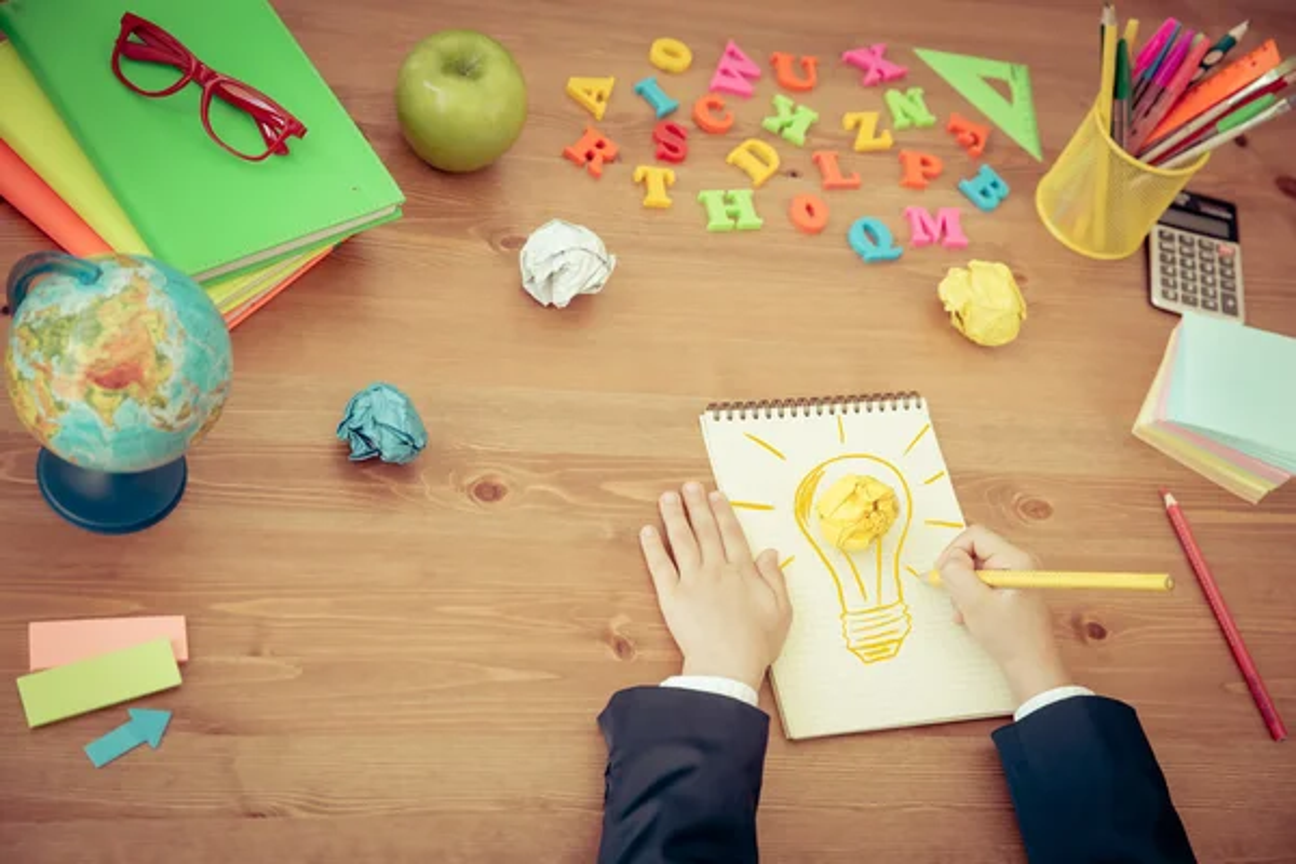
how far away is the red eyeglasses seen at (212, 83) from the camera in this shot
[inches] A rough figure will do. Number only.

38

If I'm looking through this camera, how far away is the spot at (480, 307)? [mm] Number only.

1033

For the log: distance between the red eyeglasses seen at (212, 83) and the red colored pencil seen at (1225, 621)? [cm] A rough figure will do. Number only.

70

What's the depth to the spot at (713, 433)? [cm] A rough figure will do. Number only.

102

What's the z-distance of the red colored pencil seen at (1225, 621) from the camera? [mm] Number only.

1044

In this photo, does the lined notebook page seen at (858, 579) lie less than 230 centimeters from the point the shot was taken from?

Yes.

